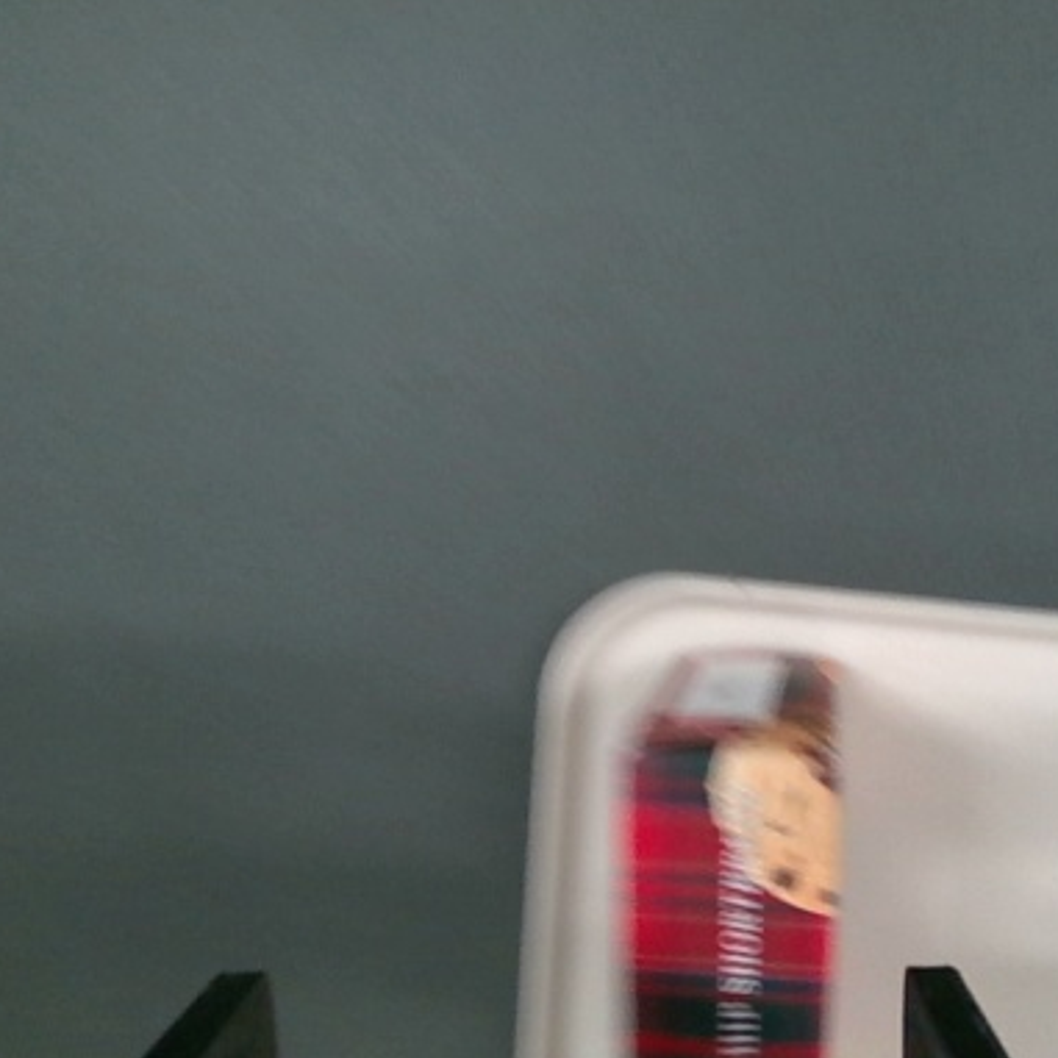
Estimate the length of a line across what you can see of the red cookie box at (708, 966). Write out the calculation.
Physical size ~ 3.1 cm
Edges: (631, 966), (828, 966)
Apparent size = 828 - 631 = 197 px
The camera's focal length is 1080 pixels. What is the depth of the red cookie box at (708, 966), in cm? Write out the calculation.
Distance from the camera = focal length * physical size / apparent size = 1080 * 3.1 / 197 = 17.0 cm
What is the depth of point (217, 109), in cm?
23.5
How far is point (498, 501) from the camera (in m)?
0.242
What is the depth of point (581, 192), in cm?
23.1
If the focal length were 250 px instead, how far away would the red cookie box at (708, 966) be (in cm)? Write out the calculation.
Distance from the camera = focal length * physical size / apparent size = 250 * 3.1 / 197 = 3.9 cm
